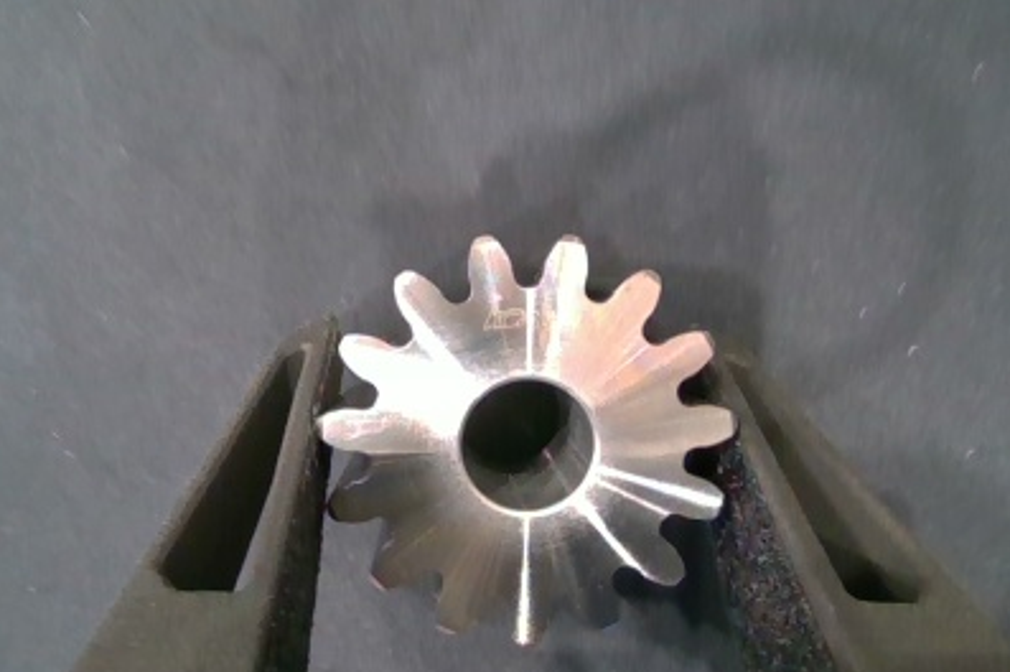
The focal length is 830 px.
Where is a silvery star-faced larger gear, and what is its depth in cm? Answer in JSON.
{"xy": [505, 523], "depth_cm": 9.8}
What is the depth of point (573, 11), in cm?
12.5
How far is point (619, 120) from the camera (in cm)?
12.7
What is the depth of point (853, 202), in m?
0.126
